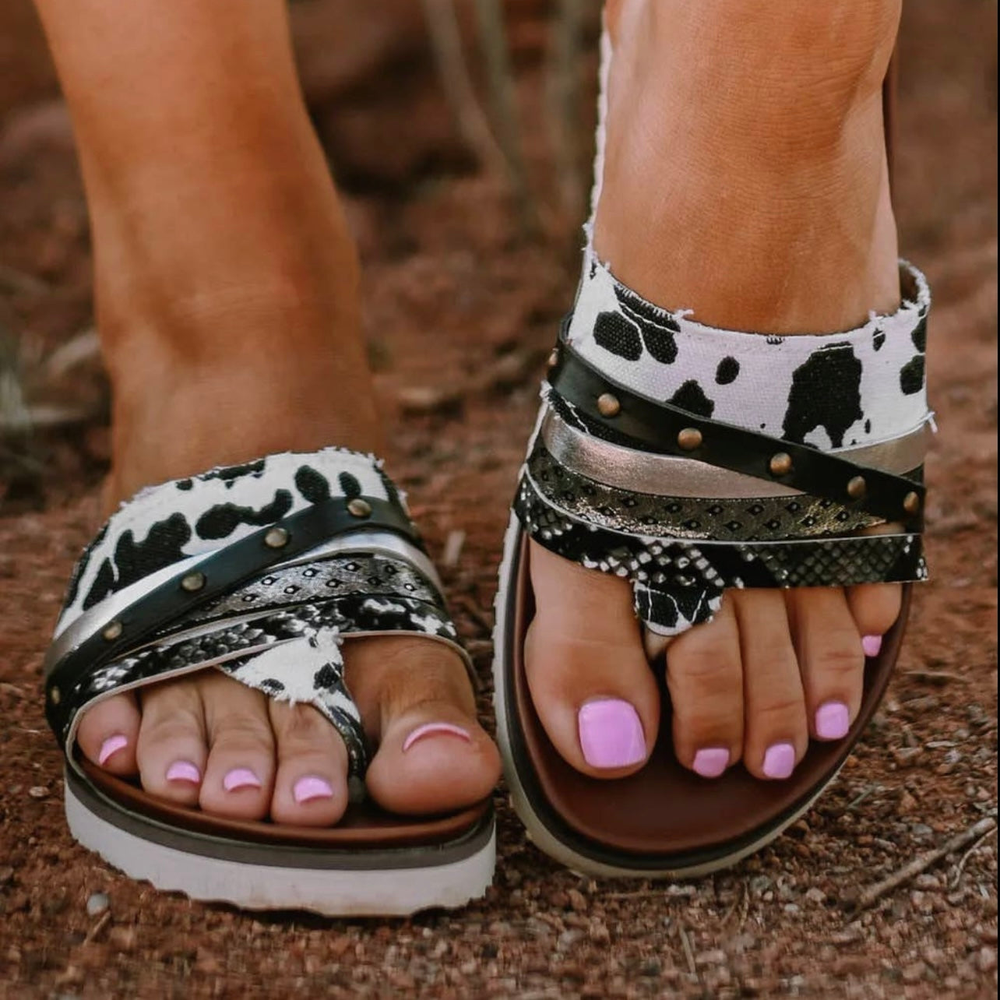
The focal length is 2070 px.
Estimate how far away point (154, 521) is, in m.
0.540
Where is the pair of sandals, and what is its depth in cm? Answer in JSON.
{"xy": [585, 509], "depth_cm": 51.6}
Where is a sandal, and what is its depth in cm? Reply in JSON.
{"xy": [704, 535], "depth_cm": 51.1}
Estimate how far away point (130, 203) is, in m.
0.585
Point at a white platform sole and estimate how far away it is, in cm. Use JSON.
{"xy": [294, 878], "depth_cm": 48.3}
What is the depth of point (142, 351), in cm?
59.9
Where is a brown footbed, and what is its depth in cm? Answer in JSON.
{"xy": [663, 783], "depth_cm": 51.8}
